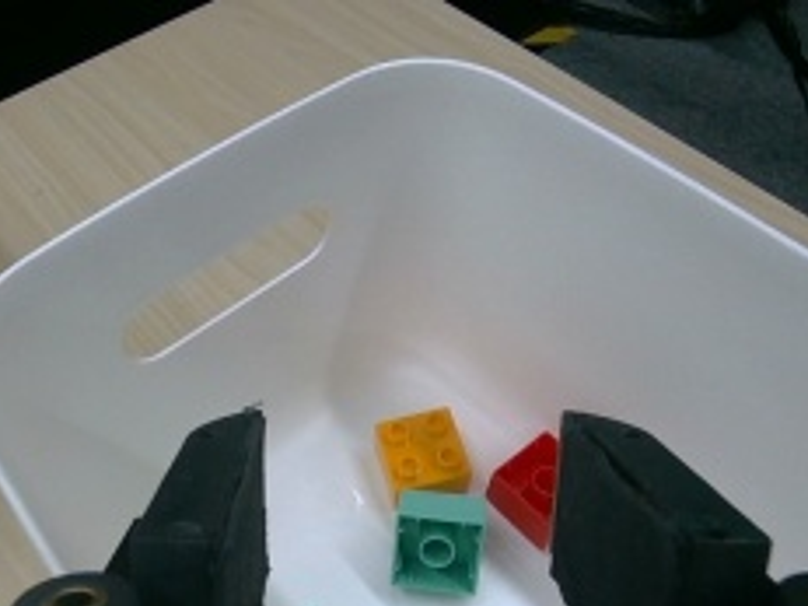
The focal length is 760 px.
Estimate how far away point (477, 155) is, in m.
0.249
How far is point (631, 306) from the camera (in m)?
0.242
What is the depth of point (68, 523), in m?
0.207
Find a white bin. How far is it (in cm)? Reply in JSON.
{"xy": [533, 281], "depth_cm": 26.7}
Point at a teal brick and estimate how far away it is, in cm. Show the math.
Location: (442, 516)
Edge pixels: (434, 589), (443, 495)
Apparent size = sqrt((443 - 434)**2 + (589 - 495)**2) = 94 px
Physical size ~ 3.5 cm
Distance from the camera = focal length * physical size / apparent size = 760 * 3.5 / 94 = 28.3 cm
